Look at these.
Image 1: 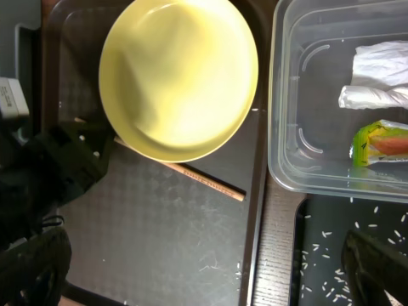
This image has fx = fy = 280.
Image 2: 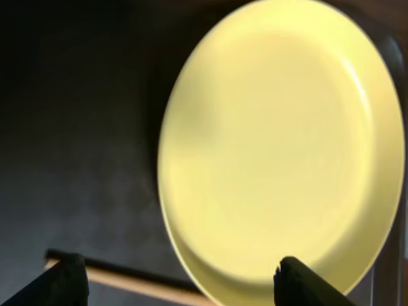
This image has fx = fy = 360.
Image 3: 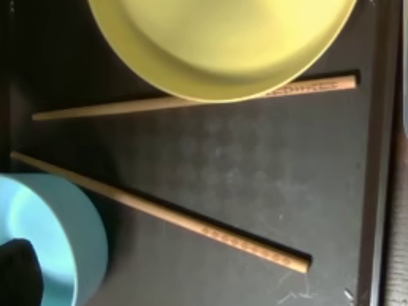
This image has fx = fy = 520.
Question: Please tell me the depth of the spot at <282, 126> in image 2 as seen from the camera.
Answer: 0.222 meters

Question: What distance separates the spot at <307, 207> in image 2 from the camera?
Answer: 0.236 meters

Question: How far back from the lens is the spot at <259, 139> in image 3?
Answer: 0.318 meters

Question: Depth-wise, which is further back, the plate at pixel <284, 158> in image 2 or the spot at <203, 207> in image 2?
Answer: the plate at pixel <284, 158> in image 2

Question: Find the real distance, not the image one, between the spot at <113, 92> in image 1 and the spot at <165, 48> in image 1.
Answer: 0.080 meters

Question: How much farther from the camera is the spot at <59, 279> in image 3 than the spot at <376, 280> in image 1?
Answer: 0.346 meters

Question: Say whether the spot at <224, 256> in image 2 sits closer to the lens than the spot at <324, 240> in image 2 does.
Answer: yes

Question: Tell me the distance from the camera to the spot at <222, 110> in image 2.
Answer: 0.199 meters

